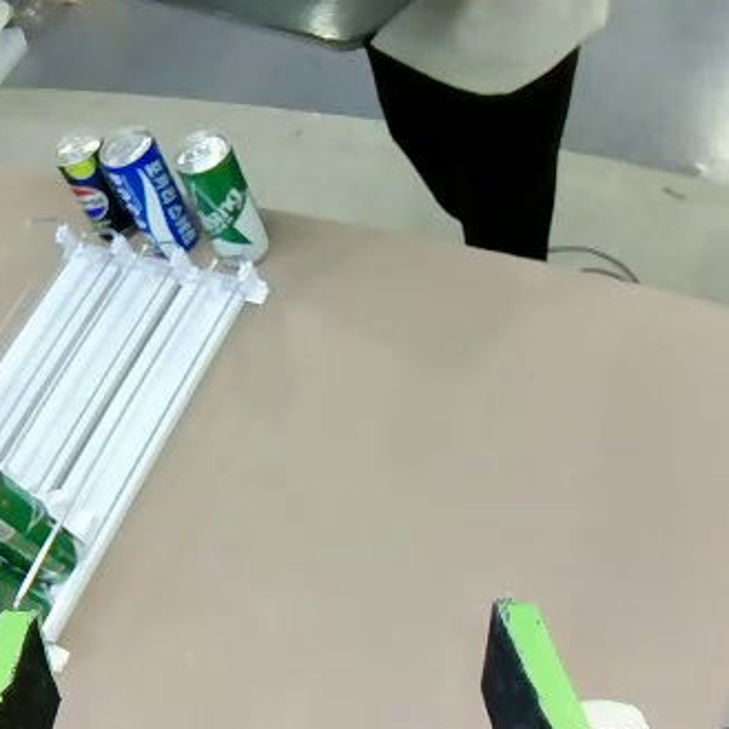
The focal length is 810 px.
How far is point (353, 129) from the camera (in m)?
2.163
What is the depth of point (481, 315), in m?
0.660
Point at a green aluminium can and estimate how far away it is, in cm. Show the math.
Location: (209, 167)
Edge pixels: (198, 210), (246, 187)
Span in pixels = √((246 − 198)² + (210 − 187)²) = 53 px
Actual span ≈ 4.6 cm
Distance from the camera = focal length × actual span / span in pixels = 810 × 4.6 / 53 = 70.3 cm
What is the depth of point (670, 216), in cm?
174.7
